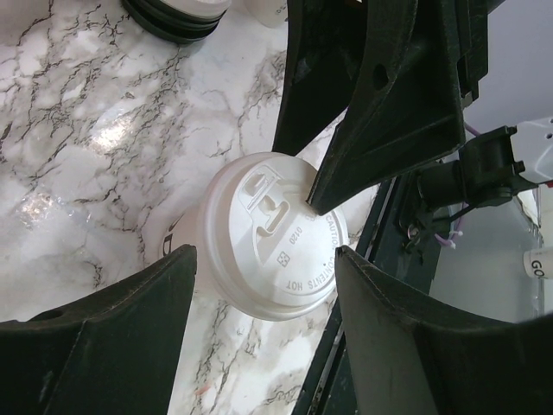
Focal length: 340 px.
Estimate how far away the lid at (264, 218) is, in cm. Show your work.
True size ≈ 8.5 cm
Opposite edges: (238, 159), (306, 312)
Size in pixels = √((306 − 238)² + (312 − 159)²) = 167 px
Distance = focal length × true size ÷ size in pixels = 340 × 8.5 ÷ 167 = 17.3 cm
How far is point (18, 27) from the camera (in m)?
0.224
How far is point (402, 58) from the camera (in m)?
0.116
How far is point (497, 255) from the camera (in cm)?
68.4
